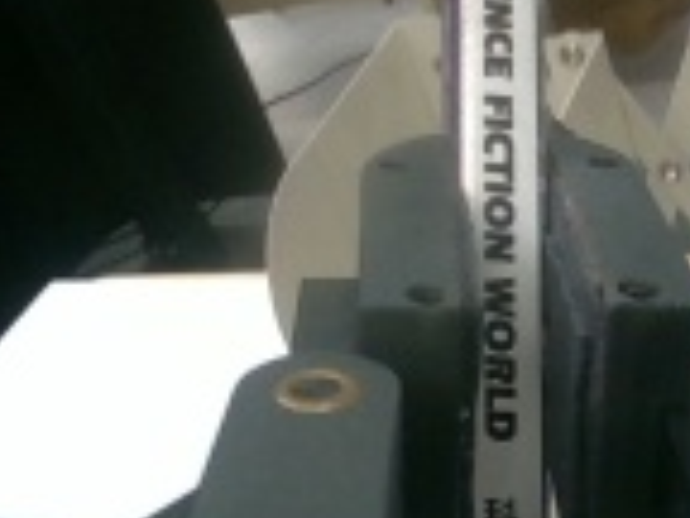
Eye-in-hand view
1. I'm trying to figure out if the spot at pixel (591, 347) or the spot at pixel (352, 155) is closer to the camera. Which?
That's the spot at pixel (591, 347).
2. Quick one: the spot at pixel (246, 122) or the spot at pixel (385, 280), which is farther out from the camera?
The spot at pixel (246, 122) lies farther out.
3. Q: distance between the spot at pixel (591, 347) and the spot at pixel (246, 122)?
About 170.9 cm, straight-line.
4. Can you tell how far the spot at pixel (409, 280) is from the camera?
About 8.1 cm.
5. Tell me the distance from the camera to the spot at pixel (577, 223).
8.8 cm, roughly.
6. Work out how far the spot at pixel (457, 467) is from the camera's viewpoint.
8.1 cm, roughly.
